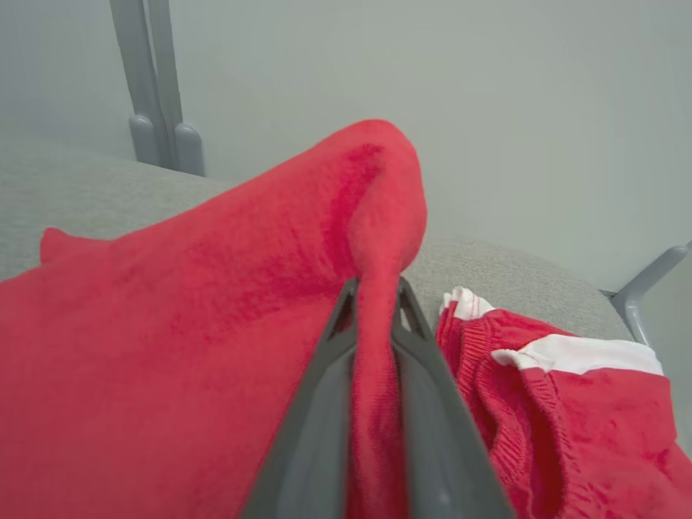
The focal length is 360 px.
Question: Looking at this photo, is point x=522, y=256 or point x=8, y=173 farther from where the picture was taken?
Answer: point x=522, y=256

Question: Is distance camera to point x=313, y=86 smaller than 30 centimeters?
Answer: no

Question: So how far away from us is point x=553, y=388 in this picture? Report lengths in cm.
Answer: 17.2

